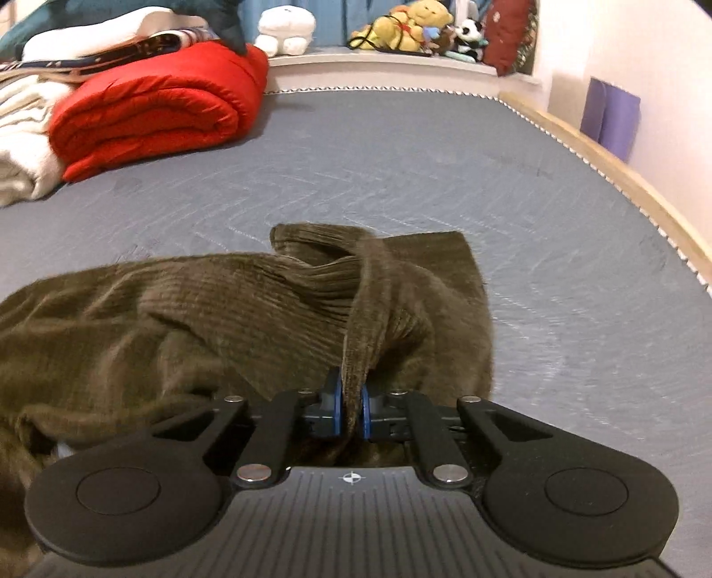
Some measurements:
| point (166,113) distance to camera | 22.5 in |
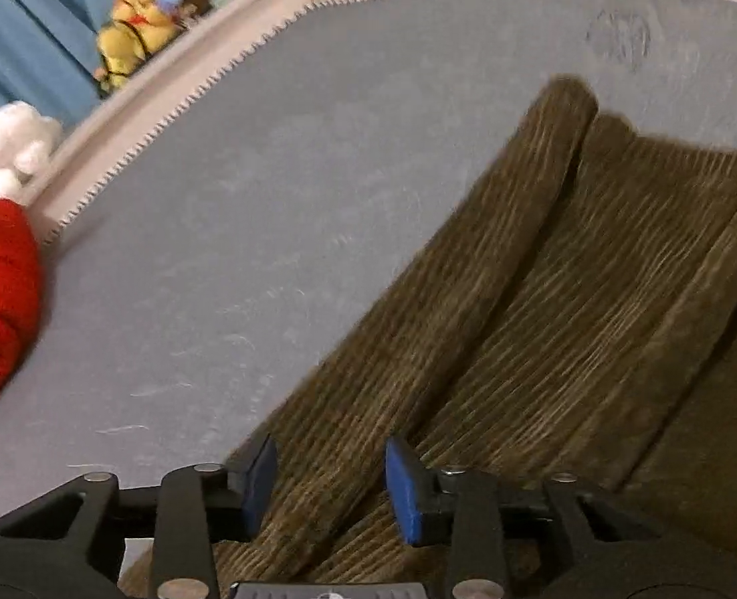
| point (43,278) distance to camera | 36.1 in |
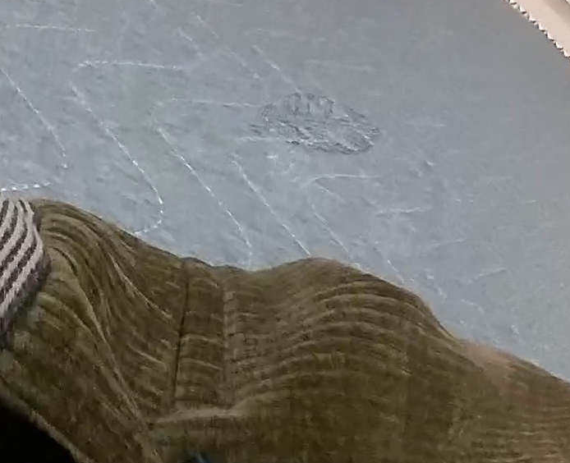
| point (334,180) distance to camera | 16.9 in |
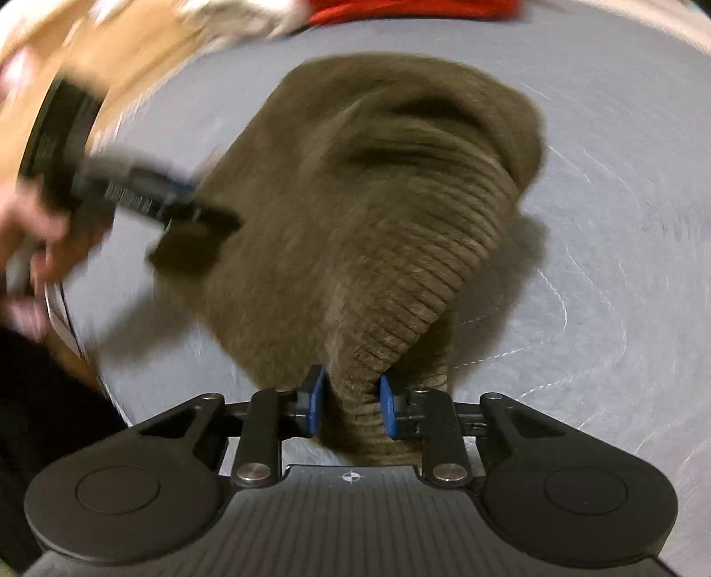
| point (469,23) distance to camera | 21.5 in |
